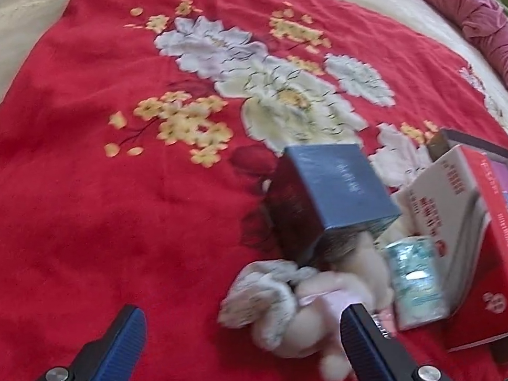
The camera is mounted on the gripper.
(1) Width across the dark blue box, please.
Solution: around 9.6 cm
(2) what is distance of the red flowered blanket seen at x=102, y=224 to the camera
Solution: around 22.4 cm
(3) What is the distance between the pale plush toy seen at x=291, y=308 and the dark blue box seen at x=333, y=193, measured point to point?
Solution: around 9.0 cm
